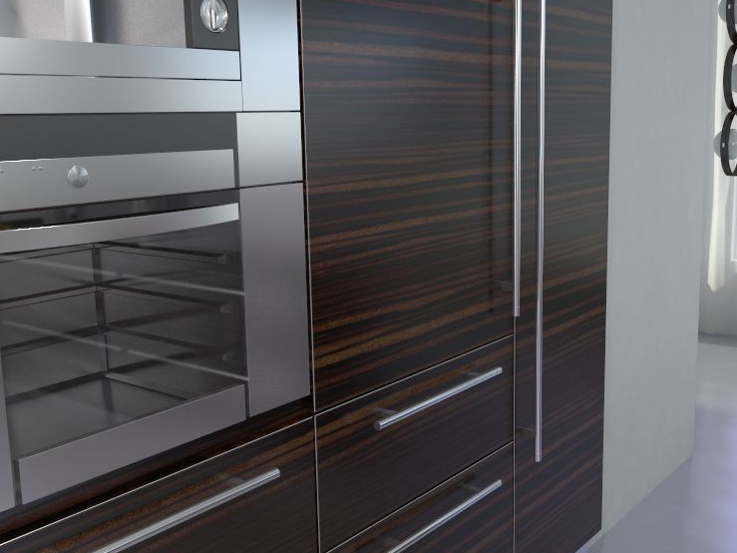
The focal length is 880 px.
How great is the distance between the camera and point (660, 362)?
136 inches

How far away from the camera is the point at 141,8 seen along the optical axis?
1502 millimetres

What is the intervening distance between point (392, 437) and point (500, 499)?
0.57m

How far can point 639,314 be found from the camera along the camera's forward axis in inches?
127

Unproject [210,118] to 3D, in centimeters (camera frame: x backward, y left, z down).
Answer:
(-147, 26, -26)

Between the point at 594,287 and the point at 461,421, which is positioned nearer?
the point at 461,421

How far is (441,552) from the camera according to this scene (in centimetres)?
217

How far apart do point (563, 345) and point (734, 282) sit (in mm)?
3620

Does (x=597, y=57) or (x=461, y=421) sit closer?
(x=461, y=421)

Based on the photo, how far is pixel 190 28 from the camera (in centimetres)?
143

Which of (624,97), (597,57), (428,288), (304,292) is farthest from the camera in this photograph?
(624,97)

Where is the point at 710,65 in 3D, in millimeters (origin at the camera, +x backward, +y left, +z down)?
(-5607, -2180, -1344)

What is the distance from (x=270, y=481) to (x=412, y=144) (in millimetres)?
773

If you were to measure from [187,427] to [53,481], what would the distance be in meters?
0.25

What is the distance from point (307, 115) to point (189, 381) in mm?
540

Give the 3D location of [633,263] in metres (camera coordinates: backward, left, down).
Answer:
(-3.14, -0.94, -0.05)

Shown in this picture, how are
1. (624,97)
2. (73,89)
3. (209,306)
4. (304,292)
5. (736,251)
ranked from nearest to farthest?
(73,89) < (209,306) < (304,292) < (624,97) < (736,251)

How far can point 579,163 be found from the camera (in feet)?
8.48

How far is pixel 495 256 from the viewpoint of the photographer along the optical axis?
2249 mm

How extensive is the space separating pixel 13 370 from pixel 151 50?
52 centimetres

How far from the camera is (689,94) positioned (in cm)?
343

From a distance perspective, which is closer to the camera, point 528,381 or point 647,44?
point 528,381

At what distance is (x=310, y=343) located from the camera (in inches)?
68.1
